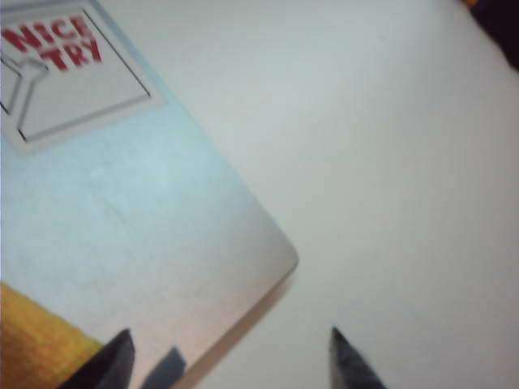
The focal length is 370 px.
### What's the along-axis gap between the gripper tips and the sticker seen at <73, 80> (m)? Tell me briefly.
The approach depth from the fingertips to the sticker seen at <73, 80> is about 0.154 m.

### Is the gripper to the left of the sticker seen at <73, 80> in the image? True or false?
False.

